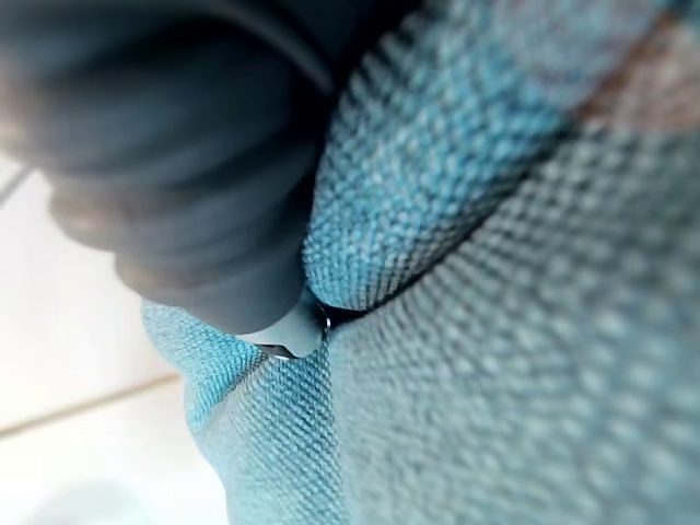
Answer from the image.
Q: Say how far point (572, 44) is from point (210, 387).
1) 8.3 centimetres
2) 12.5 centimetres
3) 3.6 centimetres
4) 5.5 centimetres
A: 2
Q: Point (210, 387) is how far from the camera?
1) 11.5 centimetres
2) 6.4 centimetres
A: 1
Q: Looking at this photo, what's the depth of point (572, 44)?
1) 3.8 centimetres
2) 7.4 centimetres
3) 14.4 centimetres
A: 1
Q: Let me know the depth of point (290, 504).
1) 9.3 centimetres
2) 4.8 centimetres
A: 1
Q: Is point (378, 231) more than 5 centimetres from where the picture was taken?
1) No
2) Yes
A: 2
